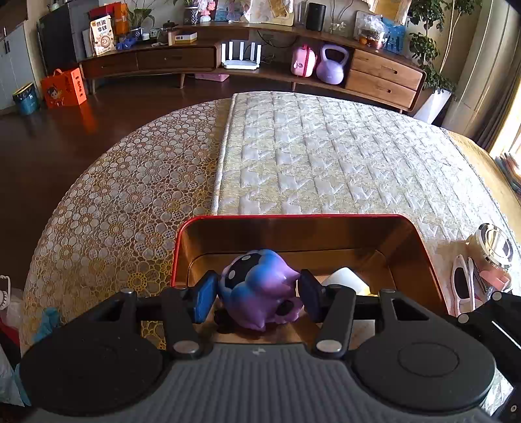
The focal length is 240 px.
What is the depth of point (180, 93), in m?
1.466
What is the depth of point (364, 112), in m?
0.426
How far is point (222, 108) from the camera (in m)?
0.391
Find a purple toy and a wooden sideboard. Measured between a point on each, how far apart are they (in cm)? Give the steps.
Purple toy: at (256, 291), depth: about 13.6 cm
Wooden sideboard: at (377, 75), depth: about 122.2 cm
Difference across the image: about 120.7 cm
Depth difference = 122.2 - 13.6 = 108.6 cm
Straight-line distance = sqrt(difference across the image^2 + depth difference^2) = sqrt(120.7^2 + 108.6^2) = 162.4 cm
